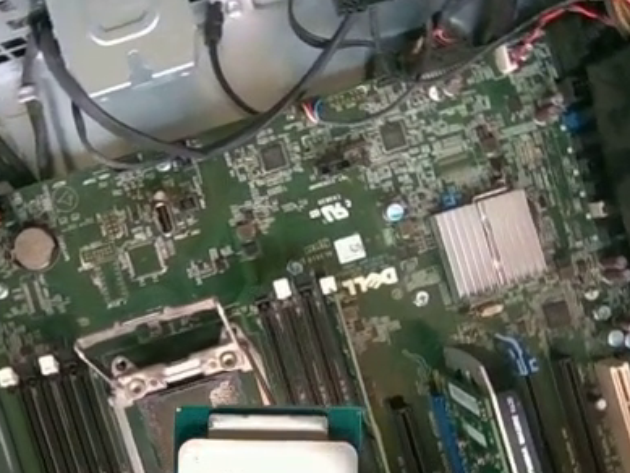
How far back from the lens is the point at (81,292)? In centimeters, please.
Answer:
30.2 centimeters
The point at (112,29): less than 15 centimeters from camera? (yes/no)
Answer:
no
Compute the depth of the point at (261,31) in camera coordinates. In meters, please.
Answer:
0.325 meters
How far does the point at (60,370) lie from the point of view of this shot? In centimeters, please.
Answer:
29.3 centimeters
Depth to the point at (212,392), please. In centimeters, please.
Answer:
30.6 centimeters
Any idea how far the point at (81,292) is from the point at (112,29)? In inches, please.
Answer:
5.3 inches
